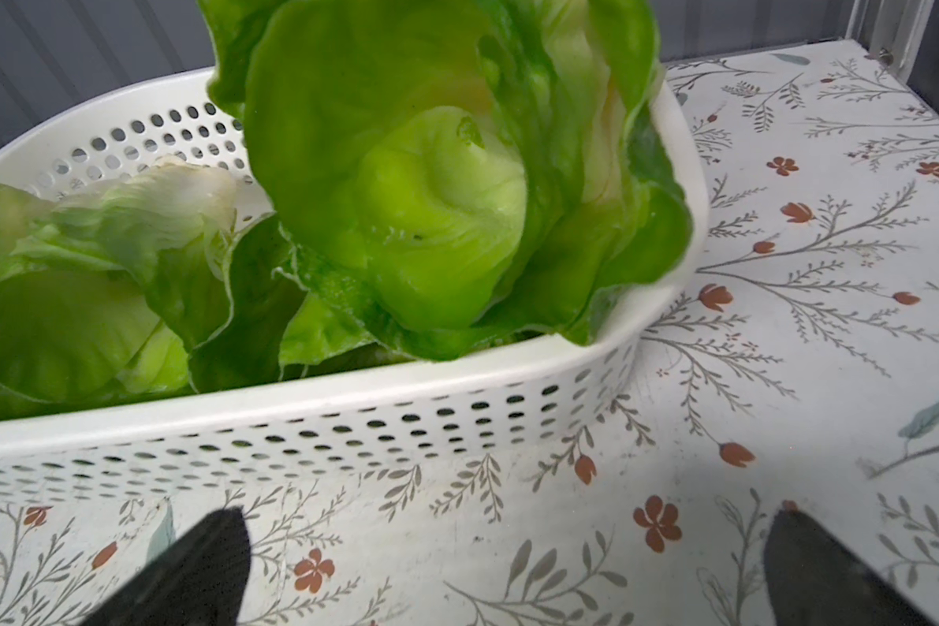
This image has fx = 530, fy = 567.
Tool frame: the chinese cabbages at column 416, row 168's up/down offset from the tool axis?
up by 3.7 cm
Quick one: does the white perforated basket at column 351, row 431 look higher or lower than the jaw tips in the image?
higher
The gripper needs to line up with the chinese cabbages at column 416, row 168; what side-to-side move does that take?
left by 2.9 cm
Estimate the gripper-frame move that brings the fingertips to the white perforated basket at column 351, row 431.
left by 5.4 cm / down by 4.3 cm / forward by 6.7 cm
